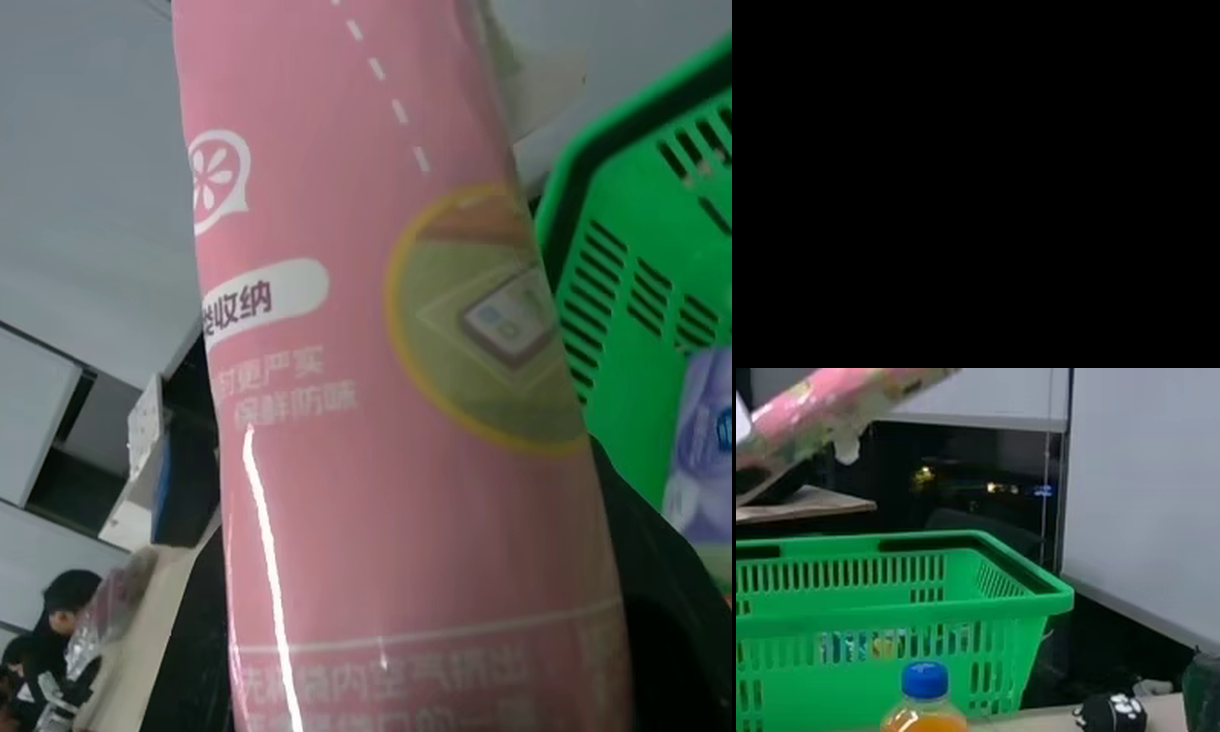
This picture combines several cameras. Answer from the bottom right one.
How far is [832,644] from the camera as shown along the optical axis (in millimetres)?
630

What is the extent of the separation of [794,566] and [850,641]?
0.749 feet

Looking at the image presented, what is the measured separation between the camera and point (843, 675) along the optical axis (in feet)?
2.100

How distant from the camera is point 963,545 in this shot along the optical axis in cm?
88.2

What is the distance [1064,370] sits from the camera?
4.426ft

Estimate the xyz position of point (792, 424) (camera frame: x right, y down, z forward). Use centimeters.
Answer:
(-14.3, -9.6, 54.6)

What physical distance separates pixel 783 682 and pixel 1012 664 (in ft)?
0.714

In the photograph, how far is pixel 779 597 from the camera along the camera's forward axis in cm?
82.7

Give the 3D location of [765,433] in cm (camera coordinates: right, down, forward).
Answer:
(-16.4, -9.0, 54.5)

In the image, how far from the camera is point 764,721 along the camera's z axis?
2.063 ft

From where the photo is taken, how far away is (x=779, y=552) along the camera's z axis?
0.823 meters

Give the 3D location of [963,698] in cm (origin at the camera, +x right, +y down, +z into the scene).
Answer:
(-1.3, 14.4, 68.1)

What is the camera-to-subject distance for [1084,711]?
657 mm

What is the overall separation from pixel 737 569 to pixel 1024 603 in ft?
1.175

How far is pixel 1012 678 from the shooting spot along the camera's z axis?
69.0 cm

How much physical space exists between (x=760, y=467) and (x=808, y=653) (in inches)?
6.73
